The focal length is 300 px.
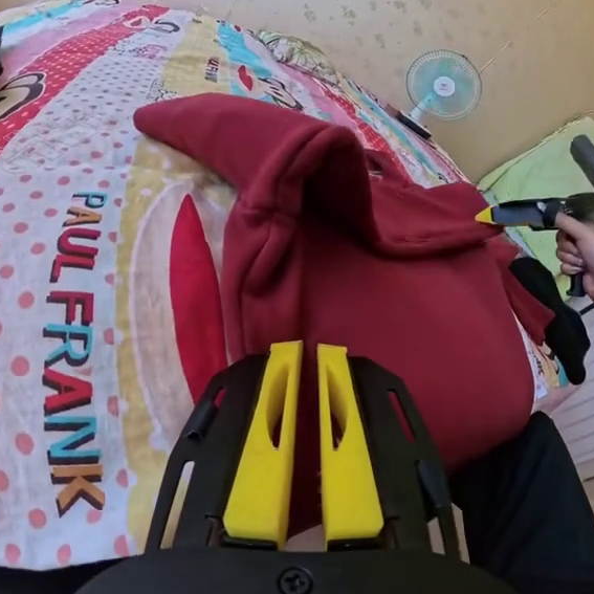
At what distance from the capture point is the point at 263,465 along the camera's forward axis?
0.225 ft

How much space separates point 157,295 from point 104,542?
5.12 inches

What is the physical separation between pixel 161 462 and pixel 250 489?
0.258 feet

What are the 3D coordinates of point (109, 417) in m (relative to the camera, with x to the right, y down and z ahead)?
(-0.088, 0.052, 0.113)

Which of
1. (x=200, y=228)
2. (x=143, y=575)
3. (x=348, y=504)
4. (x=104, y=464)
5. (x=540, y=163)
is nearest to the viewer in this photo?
(x=143, y=575)

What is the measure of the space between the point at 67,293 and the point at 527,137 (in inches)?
119.58

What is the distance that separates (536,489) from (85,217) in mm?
689

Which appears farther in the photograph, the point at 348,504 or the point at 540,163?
the point at 540,163

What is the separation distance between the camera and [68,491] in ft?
0.28

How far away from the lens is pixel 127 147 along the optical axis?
0.752ft

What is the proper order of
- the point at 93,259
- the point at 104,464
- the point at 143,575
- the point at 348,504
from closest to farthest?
the point at 143,575
the point at 348,504
the point at 104,464
the point at 93,259

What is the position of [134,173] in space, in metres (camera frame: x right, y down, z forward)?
(-0.130, -0.105, 0.213)

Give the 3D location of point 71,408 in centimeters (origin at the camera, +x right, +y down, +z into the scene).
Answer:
(-10.3, 4.5, 10.5)

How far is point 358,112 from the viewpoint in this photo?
0.96 meters

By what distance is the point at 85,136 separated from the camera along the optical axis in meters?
0.21

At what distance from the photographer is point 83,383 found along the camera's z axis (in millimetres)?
113

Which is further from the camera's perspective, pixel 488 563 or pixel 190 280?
pixel 488 563

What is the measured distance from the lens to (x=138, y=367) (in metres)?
0.13

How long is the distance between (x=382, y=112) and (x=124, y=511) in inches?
67.09

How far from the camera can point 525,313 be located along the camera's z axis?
0.59 meters

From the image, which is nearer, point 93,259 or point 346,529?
point 346,529

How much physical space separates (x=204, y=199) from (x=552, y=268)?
2420mm

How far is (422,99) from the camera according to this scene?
142.1 centimetres
